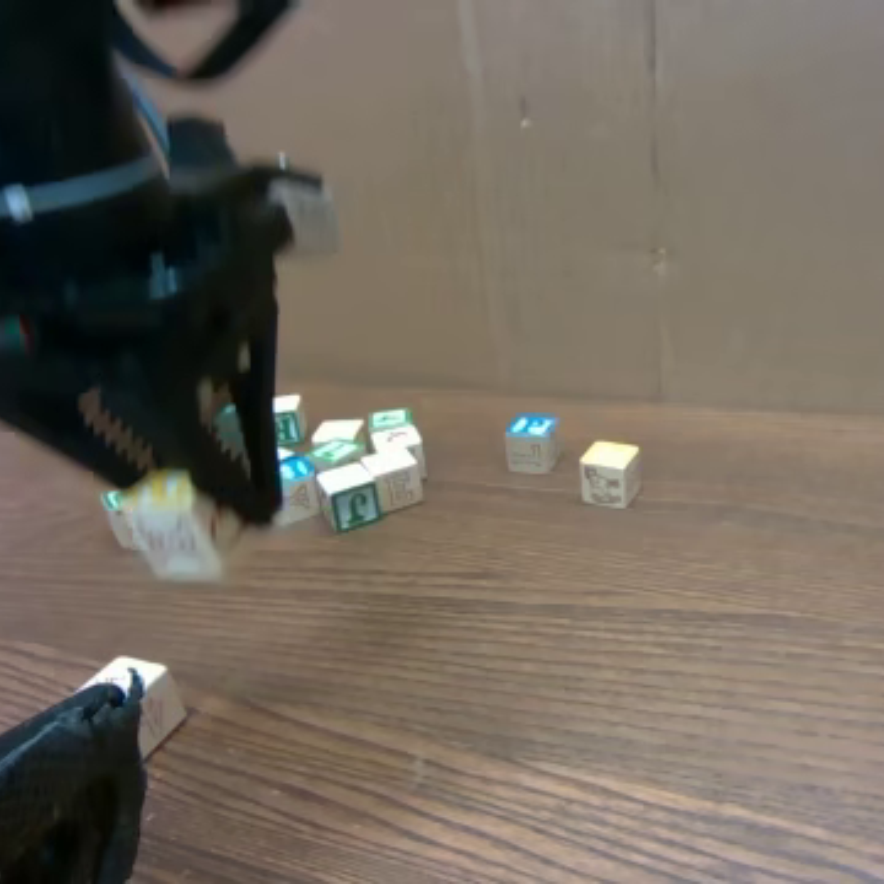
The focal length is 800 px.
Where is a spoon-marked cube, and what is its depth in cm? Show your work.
Position in the image: (349, 489)
Endpoints: (342, 468), (358, 525)
Size in the image = √((358 − 342)² + (525 − 468)²) = 59 px
Real size ≈ 3.7 cm
Distance = focal length × real size / size in the image = 800 × 3.7 / 59 = 50.2 cm
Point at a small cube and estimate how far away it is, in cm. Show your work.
Position in the image: (610, 462)
Endpoints: (610, 443), (610, 507)
Size in the image = 507 − 443 = 64 px
Real size ≈ 4.0 cm
Distance = focal length × real size / size in the image = 800 × 4.0 / 64 = 50.0 cm
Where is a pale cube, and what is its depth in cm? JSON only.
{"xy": [163, 710], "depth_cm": 34.7}
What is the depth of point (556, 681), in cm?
36.5
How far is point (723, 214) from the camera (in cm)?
57.3
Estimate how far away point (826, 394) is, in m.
0.60
